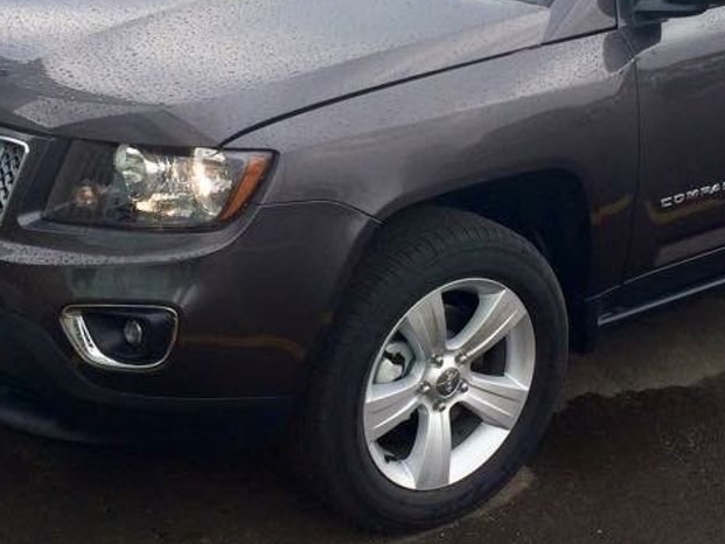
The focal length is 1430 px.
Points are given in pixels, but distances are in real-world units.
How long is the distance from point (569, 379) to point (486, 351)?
88 centimetres

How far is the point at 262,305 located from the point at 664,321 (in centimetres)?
218

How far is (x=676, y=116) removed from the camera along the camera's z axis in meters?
3.73

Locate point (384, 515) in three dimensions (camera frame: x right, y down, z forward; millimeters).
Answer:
(55, 581, 3475)

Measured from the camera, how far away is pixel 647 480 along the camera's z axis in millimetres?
3842

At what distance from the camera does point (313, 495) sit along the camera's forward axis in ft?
11.5

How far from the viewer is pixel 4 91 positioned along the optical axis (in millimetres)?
3211

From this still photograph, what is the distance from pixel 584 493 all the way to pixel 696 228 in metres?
0.81

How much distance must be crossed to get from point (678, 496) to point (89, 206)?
1724mm

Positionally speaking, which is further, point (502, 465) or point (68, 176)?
point (502, 465)

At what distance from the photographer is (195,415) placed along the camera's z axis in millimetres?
3174

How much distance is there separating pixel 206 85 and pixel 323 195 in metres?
0.35

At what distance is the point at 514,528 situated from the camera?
3.61 m

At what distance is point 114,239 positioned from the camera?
10.0ft

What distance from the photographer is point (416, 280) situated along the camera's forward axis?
10.7 feet

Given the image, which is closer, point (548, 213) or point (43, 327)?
point (43, 327)

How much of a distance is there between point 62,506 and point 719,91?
2022 millimetres

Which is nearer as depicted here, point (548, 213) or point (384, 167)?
point (384, 167)

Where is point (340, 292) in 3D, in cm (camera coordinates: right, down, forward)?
(-5, 4, 317)

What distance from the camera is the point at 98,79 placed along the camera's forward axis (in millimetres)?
3183

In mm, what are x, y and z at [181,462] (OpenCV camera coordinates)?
(-480, 507, 3904)
